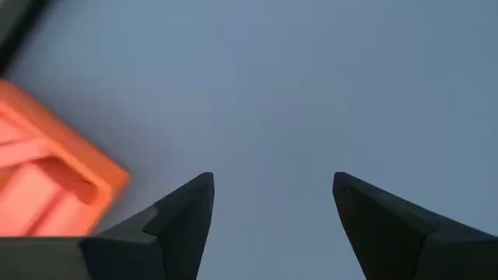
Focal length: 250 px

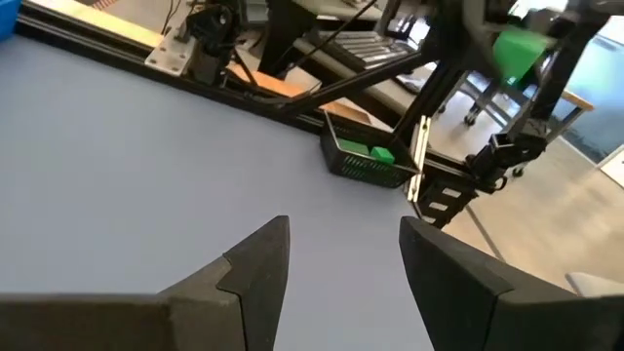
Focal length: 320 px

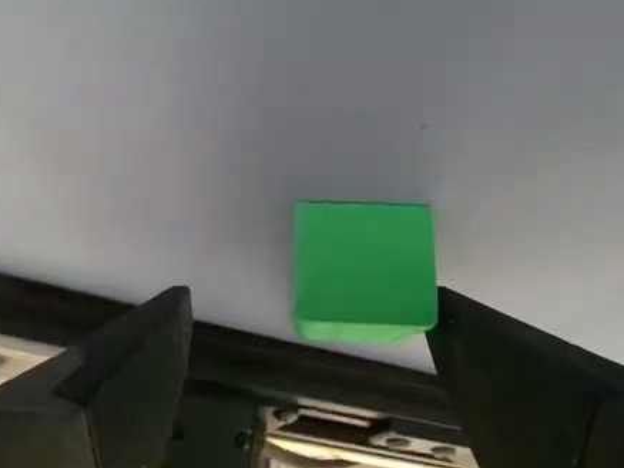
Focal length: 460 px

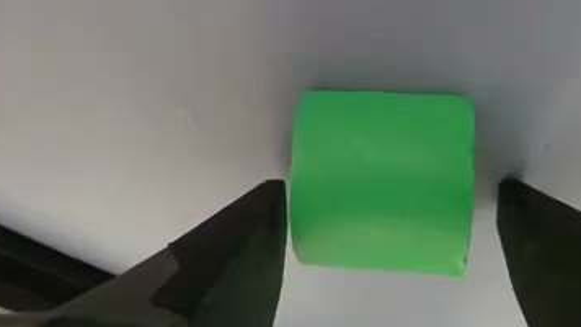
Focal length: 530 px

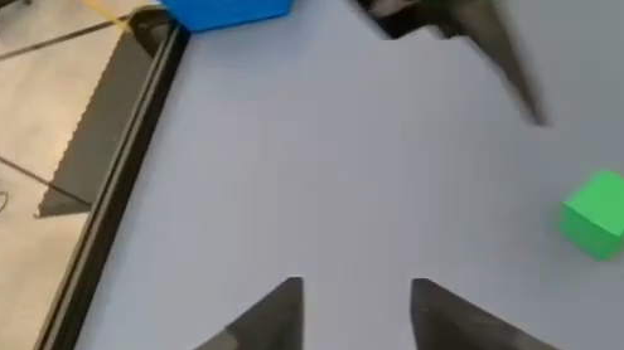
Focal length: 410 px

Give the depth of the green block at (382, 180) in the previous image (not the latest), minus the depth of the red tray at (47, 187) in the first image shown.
-89 mm
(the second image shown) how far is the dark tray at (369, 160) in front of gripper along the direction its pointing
Approximately 357 mm
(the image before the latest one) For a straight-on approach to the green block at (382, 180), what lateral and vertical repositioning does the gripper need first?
Left 4 mm / up 15 mm
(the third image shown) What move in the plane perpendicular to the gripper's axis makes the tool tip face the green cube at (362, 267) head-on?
Right 11 mm / up 13 mm
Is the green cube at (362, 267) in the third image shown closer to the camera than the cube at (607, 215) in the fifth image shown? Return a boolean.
True
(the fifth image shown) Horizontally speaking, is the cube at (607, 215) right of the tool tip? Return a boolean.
True
